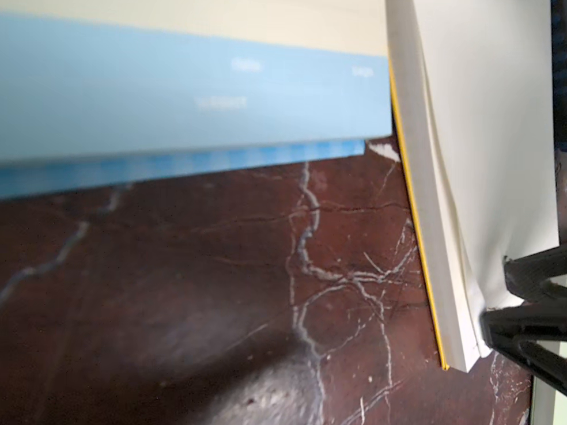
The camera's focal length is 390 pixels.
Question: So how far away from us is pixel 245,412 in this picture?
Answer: That's 0.098 meters.

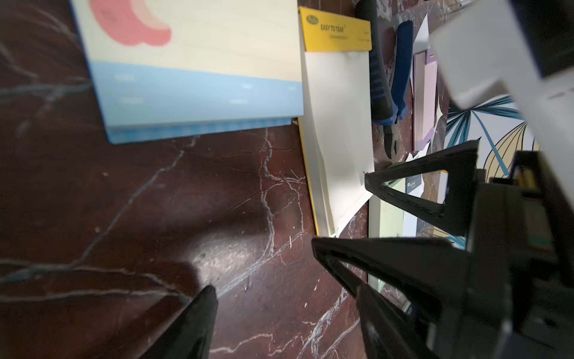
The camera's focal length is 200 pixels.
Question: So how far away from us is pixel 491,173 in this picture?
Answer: That's 0.570 meters.

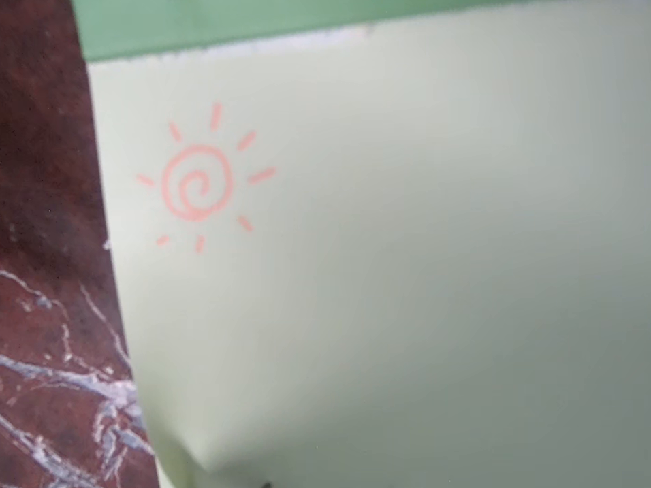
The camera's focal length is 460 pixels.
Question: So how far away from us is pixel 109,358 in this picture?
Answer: That's 0.099 meters.

